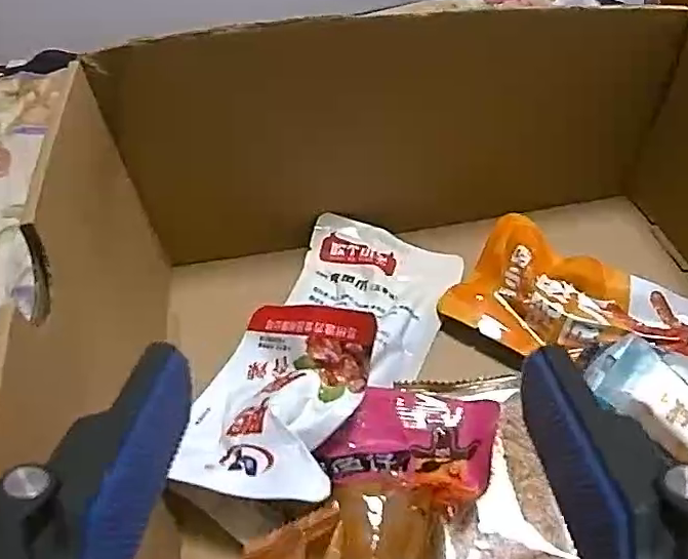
Question: How far back from the lens is point (285, 483)?
1. 0.121 m 2. 0.336 m 3. 0.072 m 4. 0.201 m
Answer: 4

Question: By what amount is point (55, 46) deeper than point (487, 16)?
1. 0.933 m 2. 2.177 m 3. 3.325 m 4. 1.425 m
Answer: 4

Question: distance camera point (329, 455)
1. 0.228 m 2. 0.335 m
Answer: 1

Question: What's the depth of point (610, 121) in this frame?
1. 0.477 m 2. 0.207 m 3. 0.725 m 4. 0.314 m
Answer: 4

Question: What's the depth of point (665, 46) in this frame?
1. 0.072 m 2. 0.036 m 3. 0.143 m 4. 0.285 m
Answer: 4

Question: Quick one: depth of point (500, 245)?
1. 0.628 m 2. 0.303 m 3. 0.146 m 4. 1.301 m
Answer: 2

